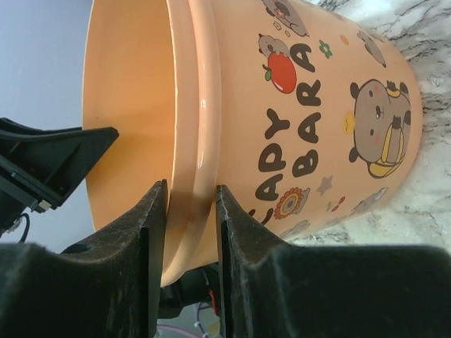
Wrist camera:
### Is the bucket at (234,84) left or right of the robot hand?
Right.

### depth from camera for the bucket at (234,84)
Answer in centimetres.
Approx. 14.9cm.

